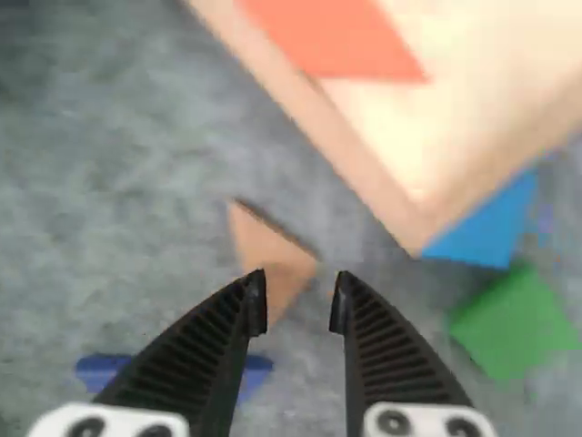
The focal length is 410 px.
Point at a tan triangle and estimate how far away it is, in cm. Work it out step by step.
Position in the image: (268, 255)
Edge pixels: (242, 268), (297, 241)
Size in the image = √((297 - 242)² + (268 - 241)²) = 61 px
Actual size ≈ 1.9 cm
Depth = focal length × actual size / size in the image = 410 × 1.9 / 61 = 12.8 cm
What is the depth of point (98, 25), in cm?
10.8
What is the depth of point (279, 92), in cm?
11.2
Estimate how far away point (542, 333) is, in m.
0.14
